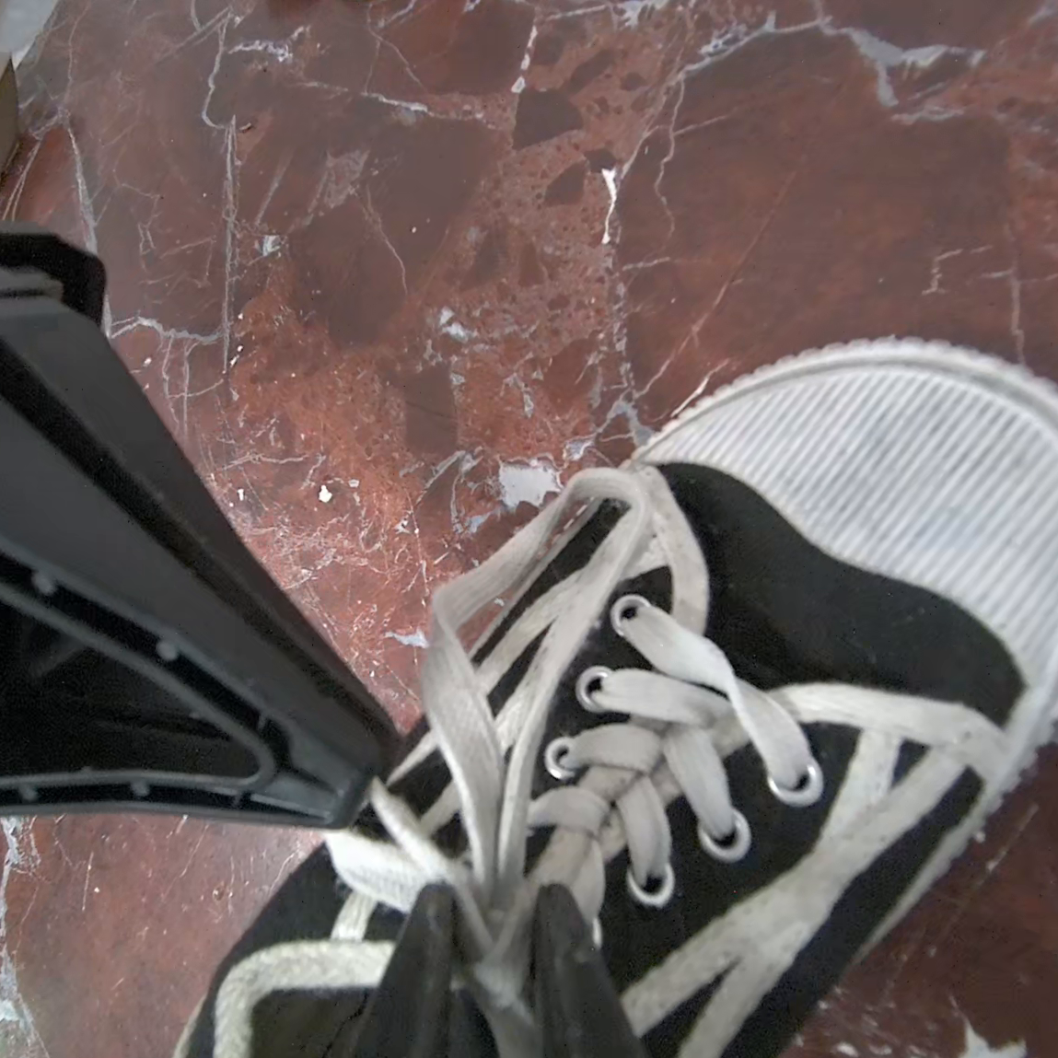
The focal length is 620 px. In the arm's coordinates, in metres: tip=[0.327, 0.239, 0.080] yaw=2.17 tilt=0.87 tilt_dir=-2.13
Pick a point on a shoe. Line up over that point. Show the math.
Shoe: at (820, 592)
Spot straight below the gripper: (480, 913)
Gap right in the image ≈ 0.055 m
Gap up in the image ≈ 0.048 m
Image right, in the arm's axes = (cos(yaw), sin(yaw)) = (cos(2.17), sin(2.17)) = (-0.564, 0.826)
Image up, in the arm's axes = (-sin(yaw), cos(yaw)) = (-0.826, -0.564)
Move = gap right * image right + gap up * image up = 0.055 * (-0.564, 0.826) + 0.048 * (-0.826, -0.564) = (-0.071, 0.018) m
New position = tip + move = (0.327, 0.239) + (-0.071, 0.018) = (0.256, 0.257) m
Length of the move = sqrt((-0.071)^2 + 0.018^2) = 0.073 m
Lined up to begin with (within 0.02 m)? 0.073 >= 0.02, so no
